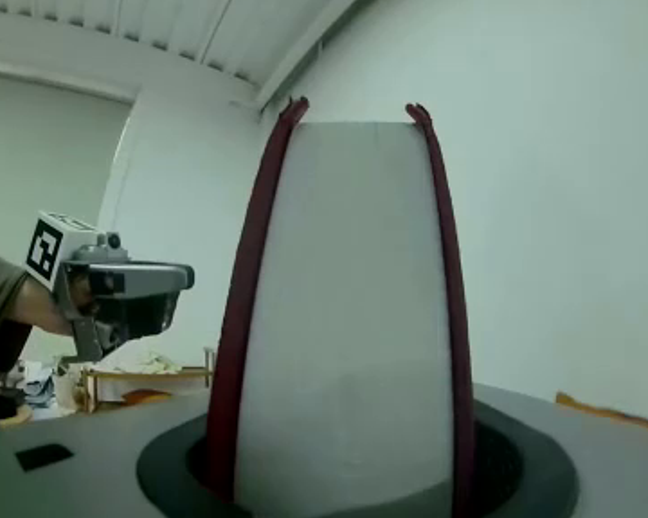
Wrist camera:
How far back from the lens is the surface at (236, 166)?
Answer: Somewhere near 2.015 m.
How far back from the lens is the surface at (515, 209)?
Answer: Somewhere near 0.611 m.
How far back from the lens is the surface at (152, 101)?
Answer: Somewhere near 1.682 m.
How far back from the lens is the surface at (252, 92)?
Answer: Somewhere near 2.149 m.
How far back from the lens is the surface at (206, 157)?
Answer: Somewhere near 1.895 m.
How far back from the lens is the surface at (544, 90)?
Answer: Somewhere near 0.533 m.
